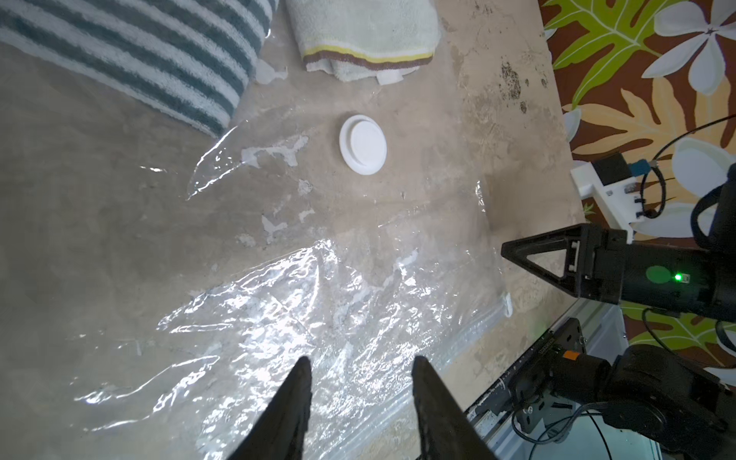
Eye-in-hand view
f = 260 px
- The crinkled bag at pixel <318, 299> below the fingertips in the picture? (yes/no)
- no
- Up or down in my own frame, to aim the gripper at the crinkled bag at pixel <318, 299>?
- down
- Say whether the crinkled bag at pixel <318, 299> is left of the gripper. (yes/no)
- yes
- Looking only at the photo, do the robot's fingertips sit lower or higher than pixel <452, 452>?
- higher
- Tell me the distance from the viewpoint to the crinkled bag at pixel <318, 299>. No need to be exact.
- 23 cm
